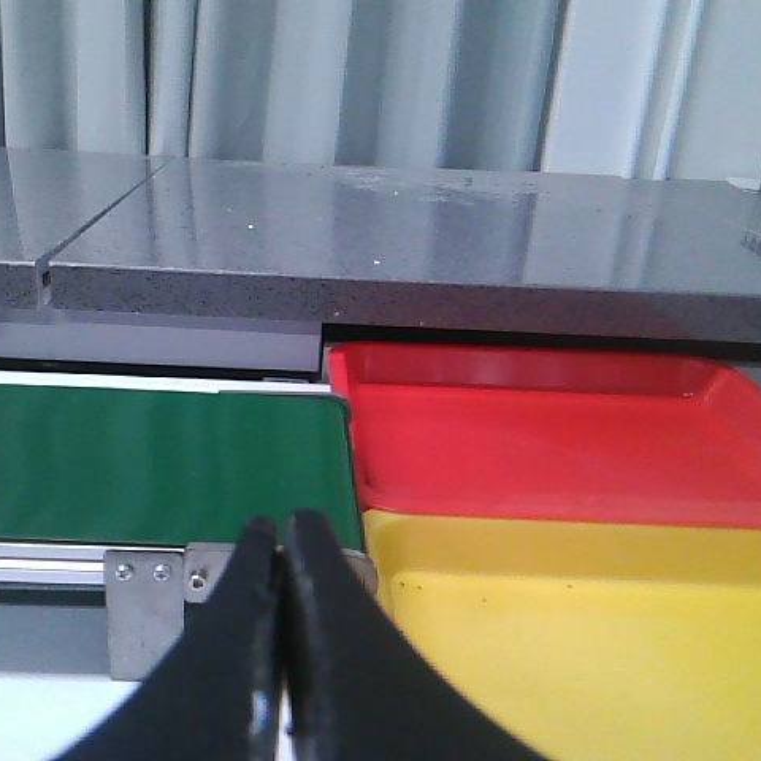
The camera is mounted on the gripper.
sideways offset the yellow tray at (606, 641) vs gripper
Use cm. Positive means right.
15.3
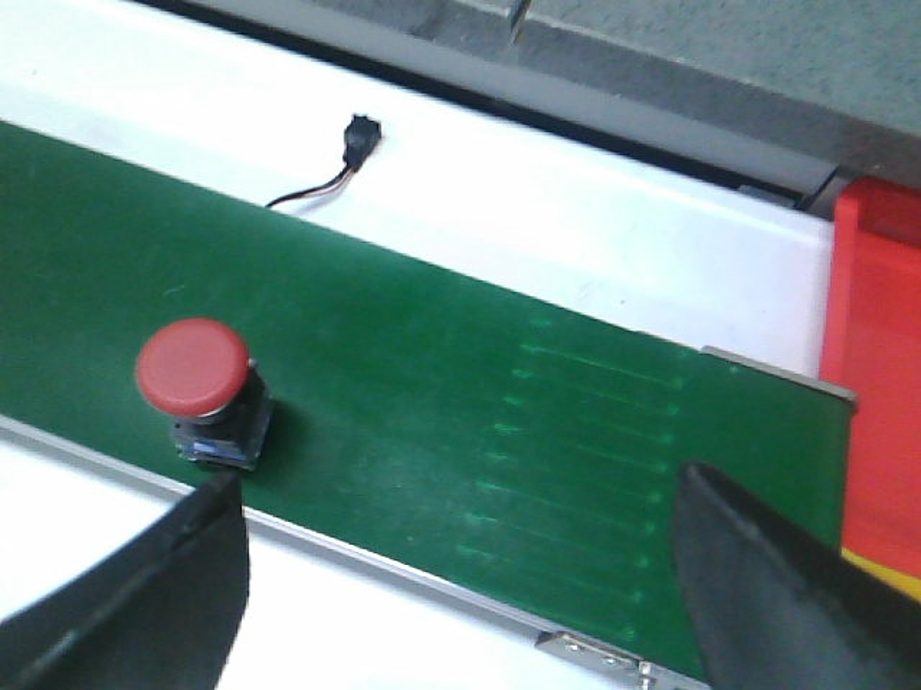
sideways offset the red button vs gripper
Use cm. Count right as positive.
-10.0
